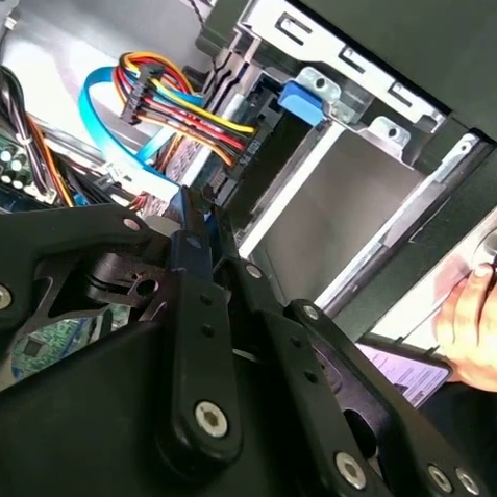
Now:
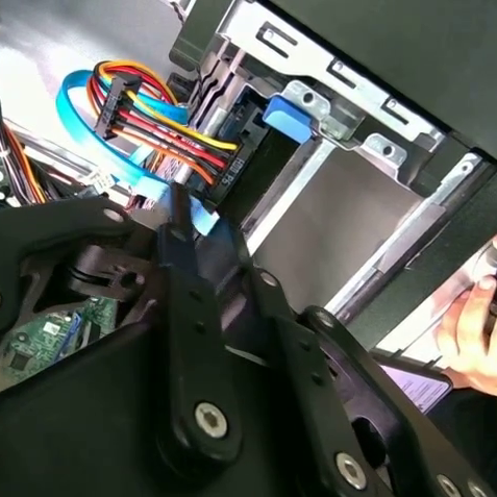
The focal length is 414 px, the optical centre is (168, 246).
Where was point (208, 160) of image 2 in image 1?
[227, 143]
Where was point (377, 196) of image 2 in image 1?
[381, 178]
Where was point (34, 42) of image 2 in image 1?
[53, 37]
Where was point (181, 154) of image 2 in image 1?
[201, 137]
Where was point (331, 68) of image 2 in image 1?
[342, 54]
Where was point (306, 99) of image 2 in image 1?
[319, 84]
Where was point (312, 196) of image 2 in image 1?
[318, 184]
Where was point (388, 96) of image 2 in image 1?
[394, 80]
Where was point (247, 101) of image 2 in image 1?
[262, 89]
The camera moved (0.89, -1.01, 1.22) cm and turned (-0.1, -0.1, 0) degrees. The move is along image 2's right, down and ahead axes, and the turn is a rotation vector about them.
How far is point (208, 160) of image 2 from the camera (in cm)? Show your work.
Match in image 1: (227, 143)
Lens distortion: small
With the camera's turn undone = (227, 143) rotated by (0.1, 0.1, 0) degrees = (228, 142)
Shift in x = 228 - 208 = 20 px
Pixels from centre = 228 - 168 = 60 px
Depth = (focal length * move right - pixels from centre * move ahead) / shift = (414 * 0.89 - 60 * 1.22) / 20 = (368.46 - 73.2) / 20 = 295.26 / 20 = 14.8 cm
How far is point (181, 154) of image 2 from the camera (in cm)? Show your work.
Match in image 1: (201, 137)
Lens distortion: small
With the camera's turn undone = (201, 137) rotated by (0.1, 0.1, 0) degrees = (202, 136)
Shift in x = 202 - 181 = 21 px
Pixels from centre = 202 - 168 = 34 px
Depth = (focal length * move right - pixels from centre * move ahead) / shift = (414 * 0.89 - 34 * 1.22) / 21 = (368.46 - 41.48) / 21 = 326.98 / 21 = 15.6 cm
